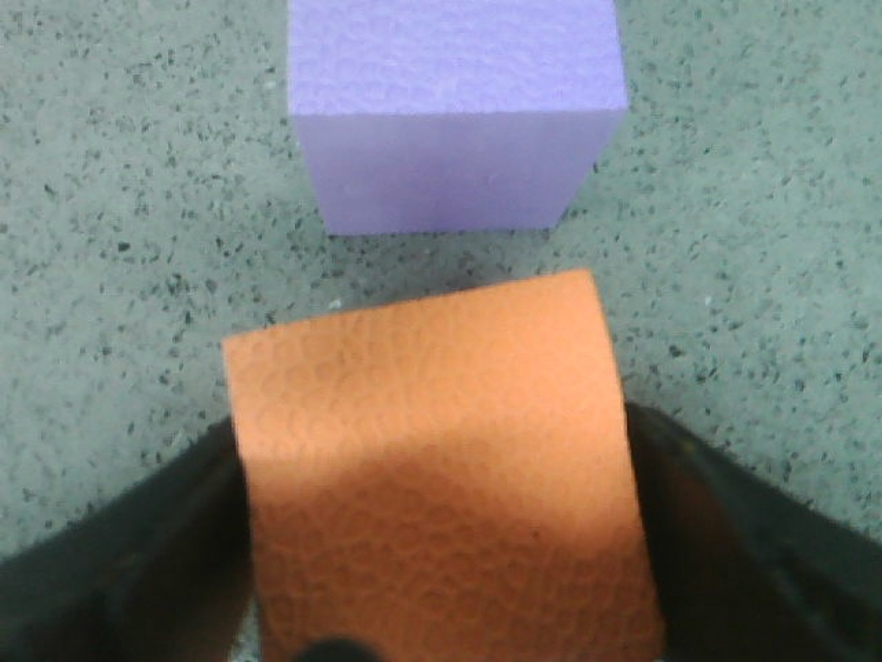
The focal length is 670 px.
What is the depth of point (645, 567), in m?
0.096
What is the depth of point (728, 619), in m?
0.080
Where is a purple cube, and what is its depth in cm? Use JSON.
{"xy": [445, 116], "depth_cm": 11.9}
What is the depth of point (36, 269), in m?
0.168
